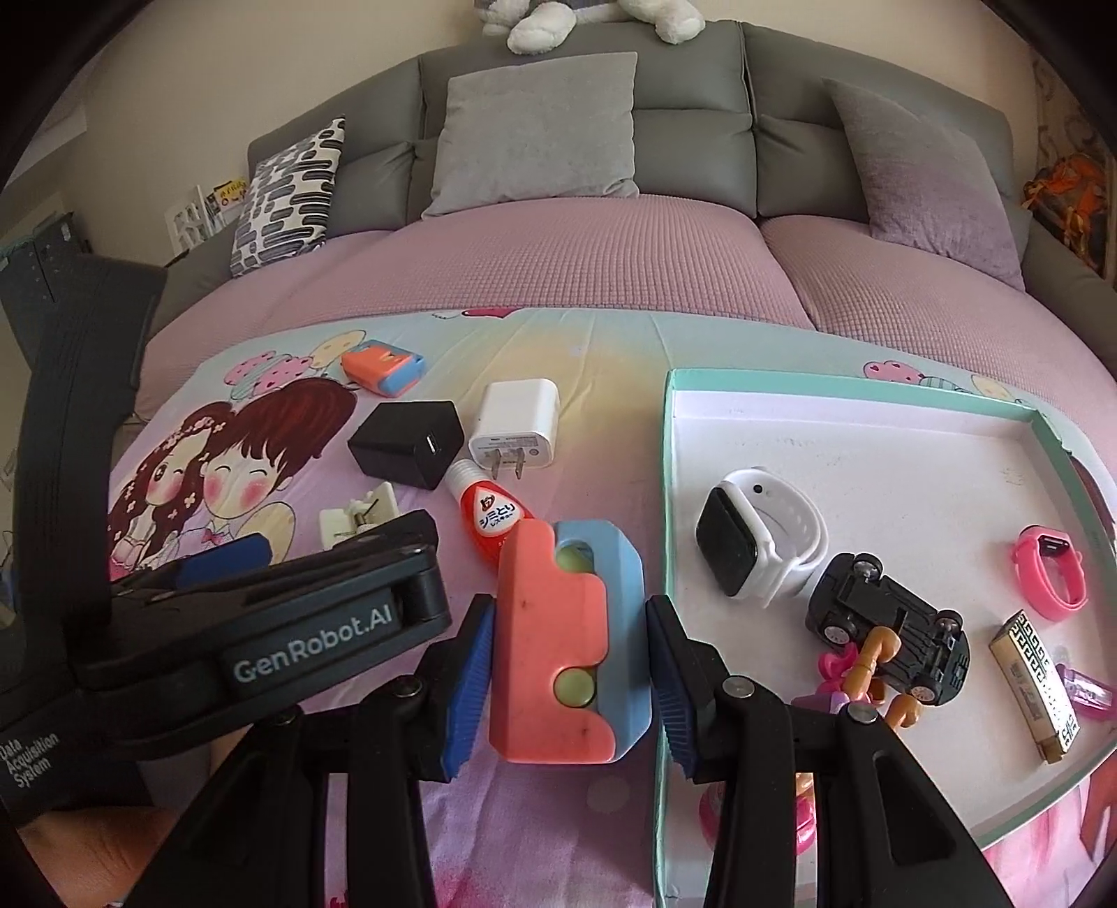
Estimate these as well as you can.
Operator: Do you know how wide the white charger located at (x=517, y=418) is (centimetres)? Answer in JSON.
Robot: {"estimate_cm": 4.2}
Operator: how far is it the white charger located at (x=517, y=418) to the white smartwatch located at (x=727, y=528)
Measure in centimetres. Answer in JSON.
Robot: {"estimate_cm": 11.5}
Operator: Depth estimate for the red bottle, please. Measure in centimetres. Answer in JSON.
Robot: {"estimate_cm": 18.3}
